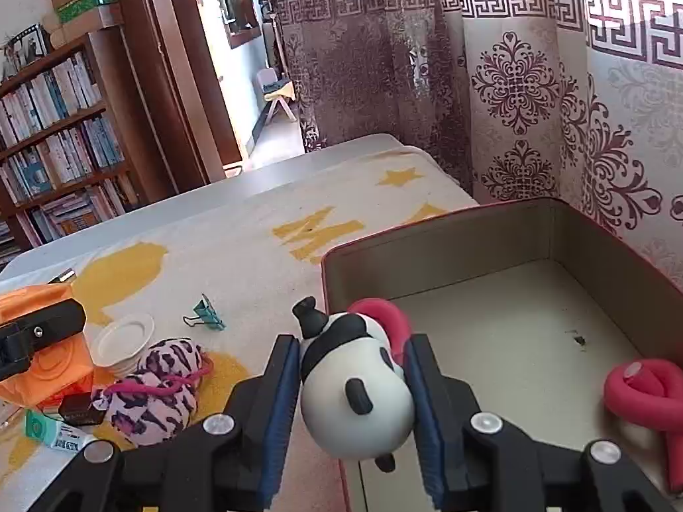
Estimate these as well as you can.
In this image, is the black-and-white panda toy narrower than 0.06 meters?
=> Yes.
The black-and-white panda toy — depth? Use meters. Tell me briefly.
=> The camera is 0.088 meters from the black-and-white panda toy.
